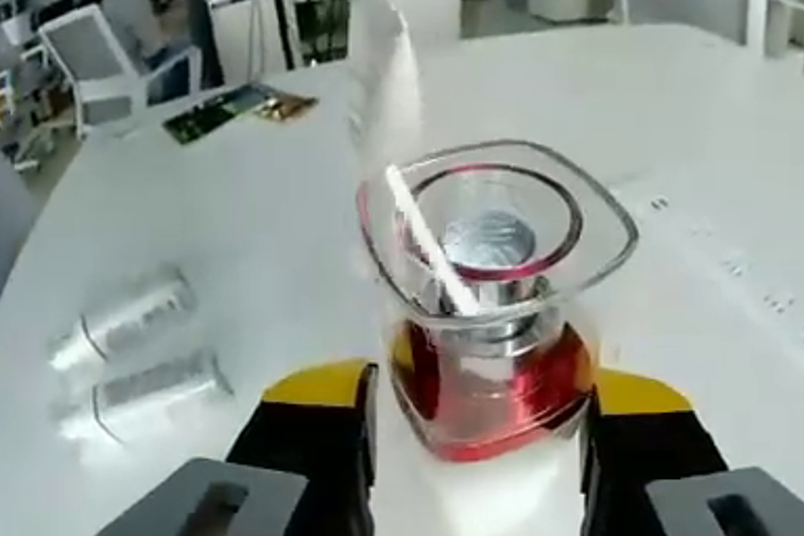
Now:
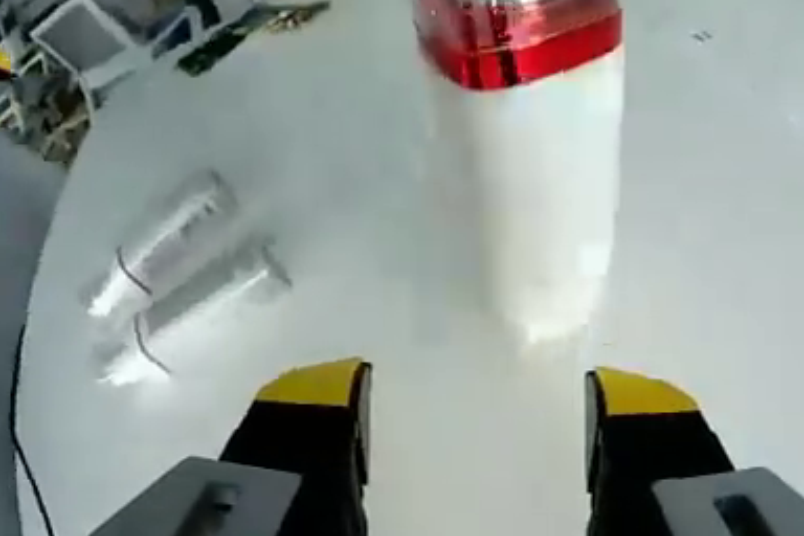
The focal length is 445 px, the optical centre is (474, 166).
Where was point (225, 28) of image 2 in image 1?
[217, 96]
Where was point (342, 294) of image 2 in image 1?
hidden
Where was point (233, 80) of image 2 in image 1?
[215, 161]
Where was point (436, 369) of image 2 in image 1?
hidden
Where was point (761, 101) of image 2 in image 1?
[706, 277]
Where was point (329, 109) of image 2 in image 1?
[296, 224]
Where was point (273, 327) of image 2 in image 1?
[216, 427]
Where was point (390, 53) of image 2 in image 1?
[362, 174]
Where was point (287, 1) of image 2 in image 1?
[280, 84]
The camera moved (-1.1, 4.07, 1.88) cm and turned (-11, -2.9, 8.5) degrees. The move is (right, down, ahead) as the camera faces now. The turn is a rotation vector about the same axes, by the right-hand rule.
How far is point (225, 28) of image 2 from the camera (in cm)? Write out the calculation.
In image 1: (217, 96)
Lens distortion: too large to triangulate
Depth ≈ 50.4 cm
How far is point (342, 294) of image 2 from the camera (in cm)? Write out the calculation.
In image 1: hidden, so can't triangulate
Depth ≈ 19.0 cm
